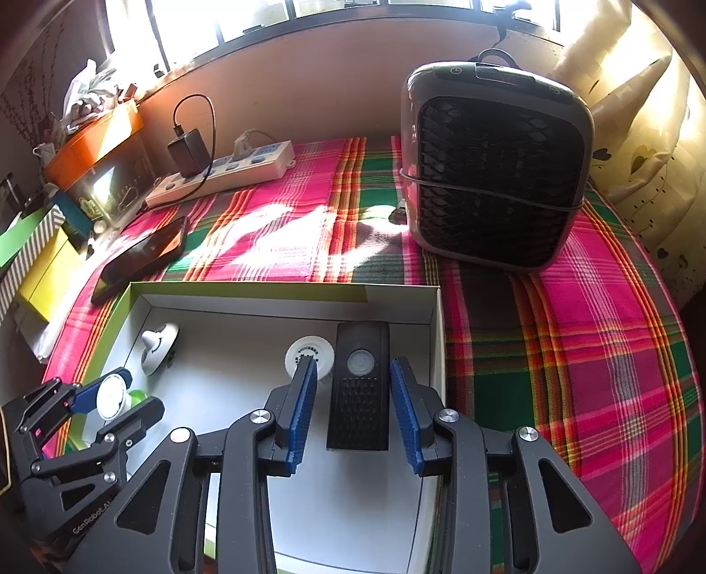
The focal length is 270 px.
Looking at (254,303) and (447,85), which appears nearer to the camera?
(447,85)

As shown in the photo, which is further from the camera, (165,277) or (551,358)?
(165,277)

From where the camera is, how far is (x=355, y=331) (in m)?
0.136

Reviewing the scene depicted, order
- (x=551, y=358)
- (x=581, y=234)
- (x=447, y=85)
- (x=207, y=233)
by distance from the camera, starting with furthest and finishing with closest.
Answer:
(x=207, y=233) → (x=581, y=234) → (x=551, y=358) → (x=447, y=85)

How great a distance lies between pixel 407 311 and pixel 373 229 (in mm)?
96

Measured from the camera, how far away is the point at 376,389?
0.381 ft

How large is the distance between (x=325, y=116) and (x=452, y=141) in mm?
343

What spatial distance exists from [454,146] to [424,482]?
168mm

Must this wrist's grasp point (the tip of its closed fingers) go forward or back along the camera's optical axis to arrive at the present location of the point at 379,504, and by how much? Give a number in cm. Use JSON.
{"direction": "back", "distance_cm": 2.8}

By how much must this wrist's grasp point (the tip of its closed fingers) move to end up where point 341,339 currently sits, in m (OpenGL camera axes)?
(-0.006, 0.015, -0.006)

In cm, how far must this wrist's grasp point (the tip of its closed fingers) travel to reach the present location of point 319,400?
2.8

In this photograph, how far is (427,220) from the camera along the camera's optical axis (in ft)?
0.526

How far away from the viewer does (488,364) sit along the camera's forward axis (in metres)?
0.137

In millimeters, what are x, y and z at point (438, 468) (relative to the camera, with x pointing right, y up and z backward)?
(25, -50, -65)

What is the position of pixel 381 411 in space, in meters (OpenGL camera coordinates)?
(0.013, -0.050, -0.110)

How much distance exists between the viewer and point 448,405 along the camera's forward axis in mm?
128

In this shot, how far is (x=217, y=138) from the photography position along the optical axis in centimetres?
41.0

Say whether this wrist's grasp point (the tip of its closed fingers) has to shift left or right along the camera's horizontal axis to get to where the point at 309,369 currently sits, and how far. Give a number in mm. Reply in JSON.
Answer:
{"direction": "left", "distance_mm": 18}

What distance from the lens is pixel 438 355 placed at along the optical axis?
115 mm

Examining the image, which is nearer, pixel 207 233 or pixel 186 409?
pixel 186 409

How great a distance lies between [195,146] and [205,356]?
32.0 centimetres

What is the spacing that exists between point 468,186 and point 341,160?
22.9 cm

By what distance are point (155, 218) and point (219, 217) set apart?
16.3cm

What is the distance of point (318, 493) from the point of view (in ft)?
0.354

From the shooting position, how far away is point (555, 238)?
12.8cm

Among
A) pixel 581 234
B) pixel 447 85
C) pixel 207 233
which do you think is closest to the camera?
pixel 447 85

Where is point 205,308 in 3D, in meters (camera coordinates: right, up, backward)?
(-0.108, -0.009, -0.182)
